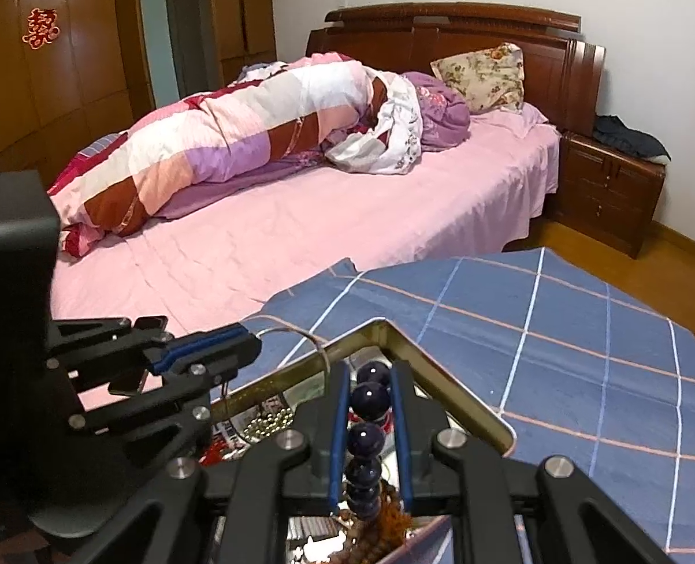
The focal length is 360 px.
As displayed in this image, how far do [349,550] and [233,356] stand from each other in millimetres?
125

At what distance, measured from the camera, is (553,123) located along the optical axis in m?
1.373

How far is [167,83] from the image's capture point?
2.777 metres

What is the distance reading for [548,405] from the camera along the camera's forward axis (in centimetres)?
24.5

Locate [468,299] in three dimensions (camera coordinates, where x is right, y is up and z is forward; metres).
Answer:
(0.120, -0.017, 0.340)

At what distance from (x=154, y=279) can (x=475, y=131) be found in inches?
49.13

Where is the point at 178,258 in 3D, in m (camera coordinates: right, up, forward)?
(-0.366, 0.051, 0.707)

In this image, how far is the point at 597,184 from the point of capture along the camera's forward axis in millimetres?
1274

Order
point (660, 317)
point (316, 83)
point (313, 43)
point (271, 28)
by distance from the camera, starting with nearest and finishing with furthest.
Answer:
point (660, 317) → point (316, 83) → point (313, 43) → point (271, 28)

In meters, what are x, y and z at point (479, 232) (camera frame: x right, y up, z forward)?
(0.360, 0.135, 0.918)

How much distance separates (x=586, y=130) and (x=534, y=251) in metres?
1.424

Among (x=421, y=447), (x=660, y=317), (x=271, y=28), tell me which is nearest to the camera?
(x=421, y=447)

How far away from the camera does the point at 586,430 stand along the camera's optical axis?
8.62 inches

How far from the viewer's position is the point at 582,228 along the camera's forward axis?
56.08 inches

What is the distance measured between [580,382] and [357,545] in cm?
23.0

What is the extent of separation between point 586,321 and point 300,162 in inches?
34.85

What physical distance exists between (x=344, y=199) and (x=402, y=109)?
44.4 centimetres

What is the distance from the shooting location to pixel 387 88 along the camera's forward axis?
3.474ft

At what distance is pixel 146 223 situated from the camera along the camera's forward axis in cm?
85.5

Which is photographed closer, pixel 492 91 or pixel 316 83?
pixel 316 83

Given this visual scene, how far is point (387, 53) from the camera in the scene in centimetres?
183.9

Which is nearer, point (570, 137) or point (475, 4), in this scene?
point (570, 137)

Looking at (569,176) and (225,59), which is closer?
(569,176)
